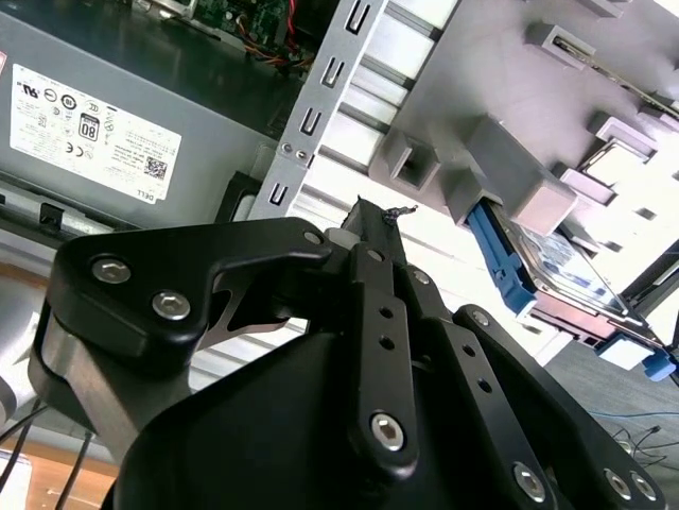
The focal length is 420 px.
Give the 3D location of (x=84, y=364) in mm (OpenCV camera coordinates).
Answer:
(-45, 20, 73)

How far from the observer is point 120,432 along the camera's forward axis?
0.221 ft

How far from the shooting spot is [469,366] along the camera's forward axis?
87 millimetres

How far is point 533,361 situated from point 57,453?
82.3 centimetres

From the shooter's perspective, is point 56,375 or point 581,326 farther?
point 581,326

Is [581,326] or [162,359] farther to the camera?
[581,326]

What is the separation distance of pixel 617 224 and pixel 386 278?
0.374 meters

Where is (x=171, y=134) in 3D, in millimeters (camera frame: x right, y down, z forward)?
(-79, -56, 199)

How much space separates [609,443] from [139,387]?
0.094m

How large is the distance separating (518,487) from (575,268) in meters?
0.276

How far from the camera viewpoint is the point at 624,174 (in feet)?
1.142

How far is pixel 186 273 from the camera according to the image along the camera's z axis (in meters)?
0.082

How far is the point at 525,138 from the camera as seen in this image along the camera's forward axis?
1.125 feet

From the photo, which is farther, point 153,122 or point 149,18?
point 149,18

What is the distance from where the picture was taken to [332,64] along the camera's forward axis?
0.166 meters

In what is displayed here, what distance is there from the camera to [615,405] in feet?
5.627

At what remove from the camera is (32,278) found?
1.444 feet

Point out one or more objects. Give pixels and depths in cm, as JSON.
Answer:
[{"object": "disk", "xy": [563, 271], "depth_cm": 27.9}]
